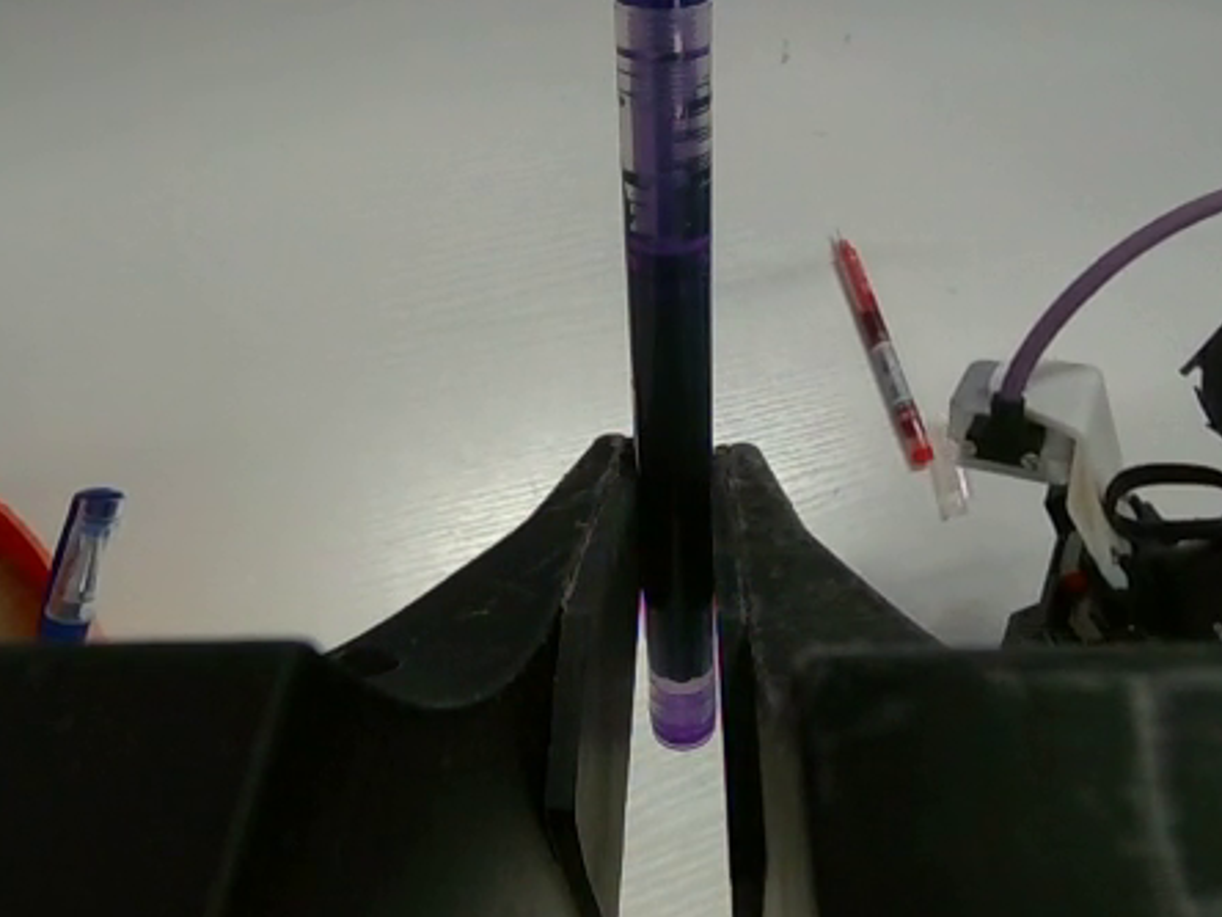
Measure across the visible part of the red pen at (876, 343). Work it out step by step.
Actual span ≈ 12.2 cm
Opposite edges: (836, 235), (924, 467)
Span in pixels = √((924 - 836)² + (467 - 235)²) = 248 px
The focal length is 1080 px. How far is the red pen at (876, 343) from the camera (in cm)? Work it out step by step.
Depth = focal length · actual span / span in pixels = 1080 · 12.2 / 248 = 53.1 cm
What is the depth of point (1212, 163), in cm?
64.3
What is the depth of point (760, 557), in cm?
9.9
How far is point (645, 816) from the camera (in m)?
0.379
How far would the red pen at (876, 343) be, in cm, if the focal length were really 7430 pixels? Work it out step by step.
Depth = focal length · actual span / span in pixels = 7430 · 12.2 / 248 = 365.5 cm
